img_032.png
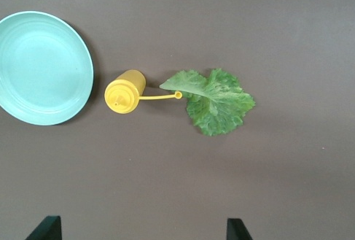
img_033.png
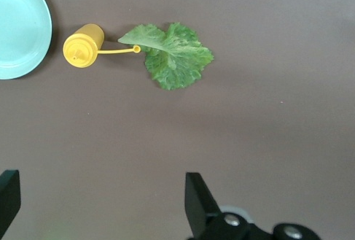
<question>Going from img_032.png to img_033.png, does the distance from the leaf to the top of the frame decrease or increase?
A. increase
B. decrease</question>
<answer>B.</answer>
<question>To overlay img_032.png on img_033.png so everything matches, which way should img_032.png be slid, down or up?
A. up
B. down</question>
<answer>A.</answer>
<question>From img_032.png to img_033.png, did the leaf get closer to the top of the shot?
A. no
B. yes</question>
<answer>B.</answer>
